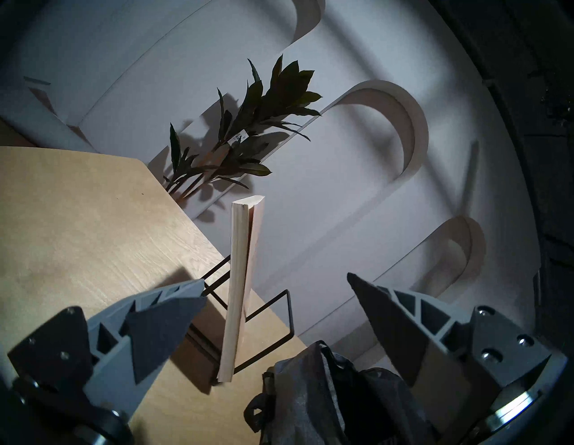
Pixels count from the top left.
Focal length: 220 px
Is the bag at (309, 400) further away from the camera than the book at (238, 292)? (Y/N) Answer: Y
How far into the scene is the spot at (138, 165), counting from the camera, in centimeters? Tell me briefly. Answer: The spot at (138, 165) sits 50.2 centimeters from the camera.
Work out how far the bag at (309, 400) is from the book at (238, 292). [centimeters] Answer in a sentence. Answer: A straight line from the bag at (309, 400) to the book at (238, 292) would be 20.5 centimeters long.
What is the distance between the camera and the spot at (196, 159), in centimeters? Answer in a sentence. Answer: From where the picture was taken, the spot at (196, 159) is about 144.8 centimeters away.
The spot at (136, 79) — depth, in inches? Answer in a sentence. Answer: Along the camera's viewing axis, the spot at (136, 79) is 57.9 inches out.
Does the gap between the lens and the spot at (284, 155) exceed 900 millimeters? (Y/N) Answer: Y
